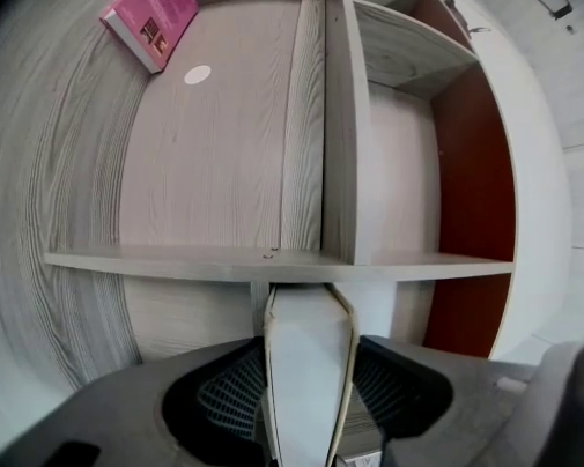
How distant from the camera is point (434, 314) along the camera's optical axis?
228mm

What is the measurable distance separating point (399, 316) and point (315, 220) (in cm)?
21.5

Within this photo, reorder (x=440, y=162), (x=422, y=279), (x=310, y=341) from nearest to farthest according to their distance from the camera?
(x=310, y=341), (x=422, y=279), (x=440, y=162)

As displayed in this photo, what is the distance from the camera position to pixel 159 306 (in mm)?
240

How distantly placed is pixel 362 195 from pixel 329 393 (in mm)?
124

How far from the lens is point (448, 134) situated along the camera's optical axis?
0.216 m

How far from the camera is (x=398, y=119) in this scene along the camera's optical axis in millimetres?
243

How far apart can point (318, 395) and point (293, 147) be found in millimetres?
265

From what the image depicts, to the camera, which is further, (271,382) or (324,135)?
(324,135)

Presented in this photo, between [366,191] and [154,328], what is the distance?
370mm

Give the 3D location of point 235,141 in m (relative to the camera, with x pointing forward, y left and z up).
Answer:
(0.235, 0.081, 0.131)

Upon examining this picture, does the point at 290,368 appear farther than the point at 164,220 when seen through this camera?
No

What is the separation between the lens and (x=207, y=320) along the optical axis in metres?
0.240

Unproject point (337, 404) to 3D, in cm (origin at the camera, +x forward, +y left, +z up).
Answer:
(7.6, -2.6, -10.5)

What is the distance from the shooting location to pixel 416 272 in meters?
0.106

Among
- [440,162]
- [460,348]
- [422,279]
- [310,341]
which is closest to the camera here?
[310,341]

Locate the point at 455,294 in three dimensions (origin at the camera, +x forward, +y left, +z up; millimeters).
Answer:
(193, -251, -89)

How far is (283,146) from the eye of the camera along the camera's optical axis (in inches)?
9.19

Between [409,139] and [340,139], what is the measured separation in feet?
0.643

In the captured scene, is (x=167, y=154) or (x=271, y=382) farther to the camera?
(x=167, y=154)

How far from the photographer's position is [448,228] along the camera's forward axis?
0.224m

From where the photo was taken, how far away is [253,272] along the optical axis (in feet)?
0.350

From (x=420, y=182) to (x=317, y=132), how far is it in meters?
0.183
